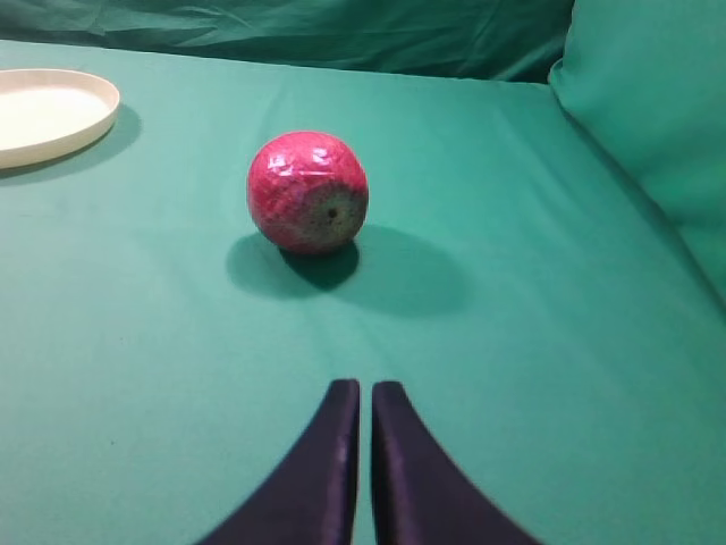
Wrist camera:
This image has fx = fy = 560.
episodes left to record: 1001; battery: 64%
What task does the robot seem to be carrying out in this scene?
It seems to be getting ready to pick up the round red object, perhaps to put it on the dish.

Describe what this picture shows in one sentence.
A shiny round red object that looks like fruit sits on a green surface, with part of a pale dish at the left edge and dark gripper fingers at the bottom.

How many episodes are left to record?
1001 episodes

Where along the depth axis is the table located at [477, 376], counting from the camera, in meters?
About 0.290 metres.

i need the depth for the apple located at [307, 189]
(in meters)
About 0.311 metres.

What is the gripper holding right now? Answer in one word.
Nothing

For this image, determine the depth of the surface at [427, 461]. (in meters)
About 0.086 metres.

